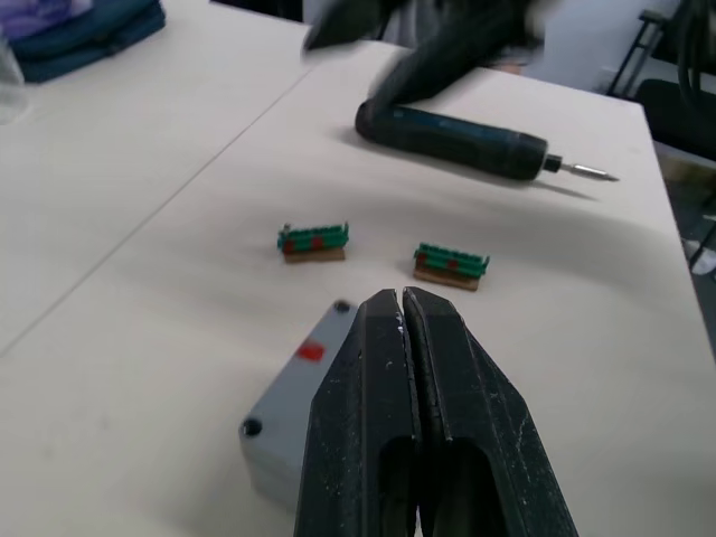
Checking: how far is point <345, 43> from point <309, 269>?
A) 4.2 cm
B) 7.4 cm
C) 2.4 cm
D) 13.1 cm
D)

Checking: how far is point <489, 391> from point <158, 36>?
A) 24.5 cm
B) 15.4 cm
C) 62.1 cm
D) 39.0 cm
C)

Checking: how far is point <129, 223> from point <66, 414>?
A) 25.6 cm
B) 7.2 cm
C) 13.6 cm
C)

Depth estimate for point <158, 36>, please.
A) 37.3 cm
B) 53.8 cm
B)

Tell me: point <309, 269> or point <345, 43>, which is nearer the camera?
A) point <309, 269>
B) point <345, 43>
B)

